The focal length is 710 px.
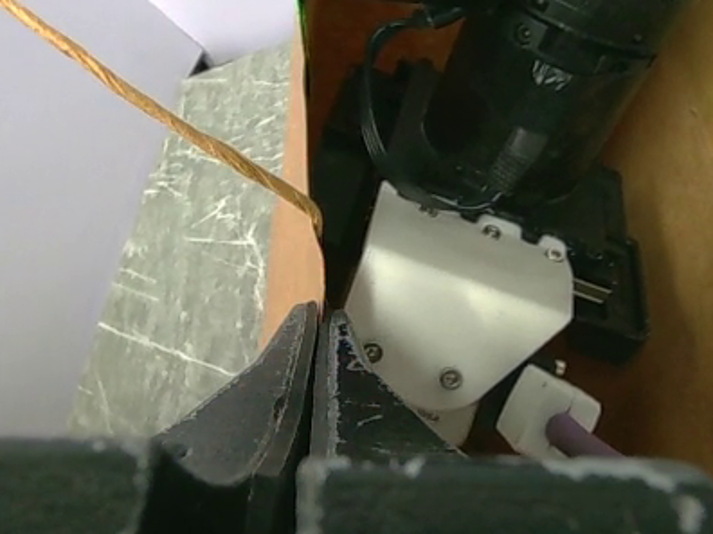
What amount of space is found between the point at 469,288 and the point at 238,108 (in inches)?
25.38

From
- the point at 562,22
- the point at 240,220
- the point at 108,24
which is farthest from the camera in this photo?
the point at 108,24

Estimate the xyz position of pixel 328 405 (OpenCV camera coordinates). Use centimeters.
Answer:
(-0.4, 1.8, 9.2)

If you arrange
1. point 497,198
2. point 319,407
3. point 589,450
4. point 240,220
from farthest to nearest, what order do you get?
1. point 240,220
2. point 497,198
3. point 589,450
4. point 319,407

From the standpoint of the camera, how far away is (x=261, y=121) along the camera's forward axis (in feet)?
2.414

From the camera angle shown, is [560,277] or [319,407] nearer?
[319,407]

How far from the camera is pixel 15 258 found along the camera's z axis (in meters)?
0.682

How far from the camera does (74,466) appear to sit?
1.34 inches

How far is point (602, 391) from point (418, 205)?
97 millimetres

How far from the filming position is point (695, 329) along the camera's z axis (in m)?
0.229

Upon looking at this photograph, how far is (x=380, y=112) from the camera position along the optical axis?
0.249m

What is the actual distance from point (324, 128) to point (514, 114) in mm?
79

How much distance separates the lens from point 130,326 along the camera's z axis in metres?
0.712

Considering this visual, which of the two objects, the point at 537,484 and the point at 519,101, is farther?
the point at 519,101

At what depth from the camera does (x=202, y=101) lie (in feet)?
2.700

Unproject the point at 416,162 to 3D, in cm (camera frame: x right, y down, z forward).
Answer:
(1.9, -3.3, 22.5)

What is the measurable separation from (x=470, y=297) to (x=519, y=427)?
3.2cm

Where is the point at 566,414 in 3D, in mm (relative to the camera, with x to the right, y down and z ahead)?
(48, 34, 162)

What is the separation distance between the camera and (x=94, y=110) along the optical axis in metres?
0.767

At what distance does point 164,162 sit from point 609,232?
2.161ft

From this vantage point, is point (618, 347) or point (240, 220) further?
point (240, 220)

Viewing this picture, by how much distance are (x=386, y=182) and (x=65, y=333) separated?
598mm

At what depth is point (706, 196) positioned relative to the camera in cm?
23.4
